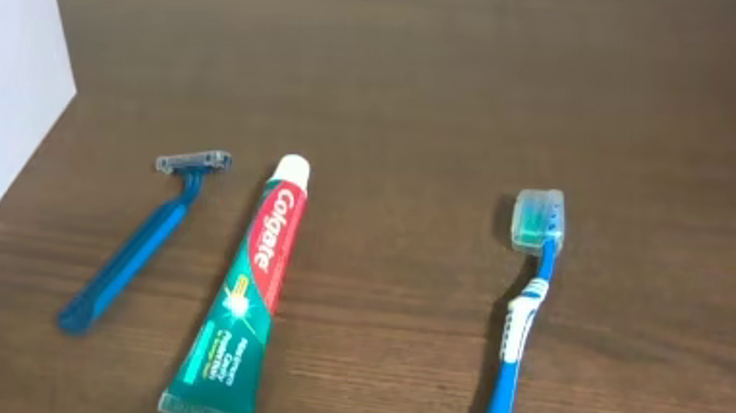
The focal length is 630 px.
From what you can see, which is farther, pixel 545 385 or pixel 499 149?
pixel 499 149

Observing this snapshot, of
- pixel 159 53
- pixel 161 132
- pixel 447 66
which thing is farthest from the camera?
pixel 447 66

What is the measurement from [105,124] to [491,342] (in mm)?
241

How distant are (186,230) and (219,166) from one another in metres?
0.05

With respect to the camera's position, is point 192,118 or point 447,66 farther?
point 447,66

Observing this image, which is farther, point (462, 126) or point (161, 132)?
point (462, 126)

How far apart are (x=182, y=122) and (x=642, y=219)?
0.26 m

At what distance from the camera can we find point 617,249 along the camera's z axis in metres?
0.33

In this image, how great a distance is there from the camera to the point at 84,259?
27.6cm

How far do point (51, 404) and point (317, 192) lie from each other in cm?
16.6

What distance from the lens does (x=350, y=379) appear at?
0.25 meters

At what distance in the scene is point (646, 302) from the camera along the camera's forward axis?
1.010 feet

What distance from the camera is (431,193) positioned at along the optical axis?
34.2 centimetres

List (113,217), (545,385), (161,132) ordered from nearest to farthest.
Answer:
(545,385), (113,217), (161,132)

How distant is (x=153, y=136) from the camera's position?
1.135 feet

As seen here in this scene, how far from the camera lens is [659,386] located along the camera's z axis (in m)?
0.27

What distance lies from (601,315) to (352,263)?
11.5cm

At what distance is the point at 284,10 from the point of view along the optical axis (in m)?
0.47

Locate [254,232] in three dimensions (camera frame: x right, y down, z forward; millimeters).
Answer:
(-52, 12, 280)

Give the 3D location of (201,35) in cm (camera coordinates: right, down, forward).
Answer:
(-11.6, -11.9, 43.0)

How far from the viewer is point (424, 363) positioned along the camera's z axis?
0.868 ft

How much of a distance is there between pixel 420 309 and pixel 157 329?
0.380ft

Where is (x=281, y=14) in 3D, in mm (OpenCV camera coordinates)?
(-65, -141, 465)
